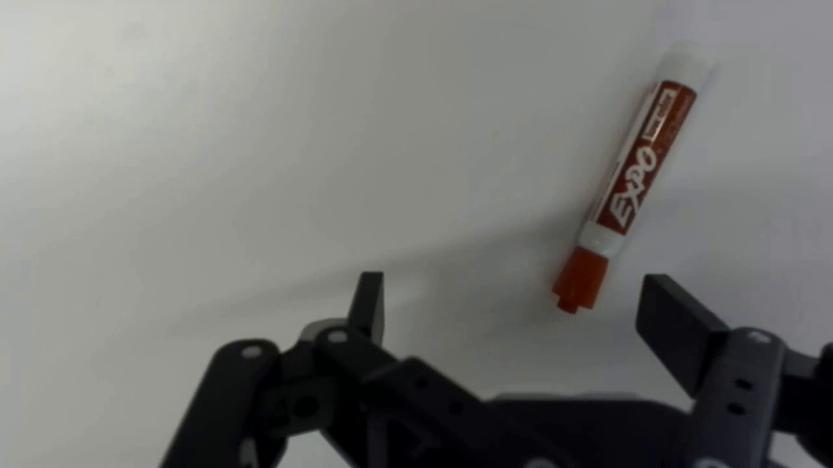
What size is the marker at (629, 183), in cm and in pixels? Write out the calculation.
True size: about 13.0 cm
Edge pixels: (568, 312), (696, 43)
Size in pixels = sqrt((696 - 568)^2 + (312 - 43)^2) = 298 px
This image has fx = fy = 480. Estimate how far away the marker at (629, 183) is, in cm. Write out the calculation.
Depth = focal length * true size / size in pixels = 480 * 13.0 / 298 = 20.9 cm
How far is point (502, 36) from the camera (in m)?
0.198
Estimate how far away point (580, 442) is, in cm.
8.4
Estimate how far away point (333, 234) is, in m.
0.203
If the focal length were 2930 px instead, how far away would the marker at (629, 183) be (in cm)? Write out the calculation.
Depth = focal length * true size / size in pixels = 2930 * 13.0 / 298 = 127.8 cm
